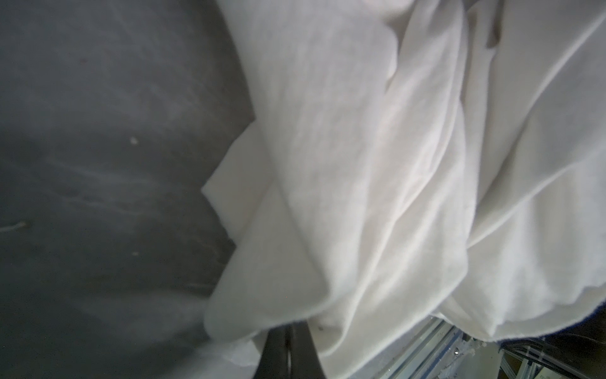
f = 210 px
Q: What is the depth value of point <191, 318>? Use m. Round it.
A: 0.09 m
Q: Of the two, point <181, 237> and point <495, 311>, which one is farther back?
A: Point <495, 311>
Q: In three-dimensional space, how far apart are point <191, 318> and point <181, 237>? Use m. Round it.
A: 0.03 m
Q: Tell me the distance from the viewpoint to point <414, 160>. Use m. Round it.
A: 0.07 m
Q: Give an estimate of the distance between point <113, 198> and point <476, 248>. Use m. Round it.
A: 0.15 m
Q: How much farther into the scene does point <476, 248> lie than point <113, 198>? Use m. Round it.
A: 0.03 m
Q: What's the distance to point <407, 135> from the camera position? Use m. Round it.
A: 0.07 m
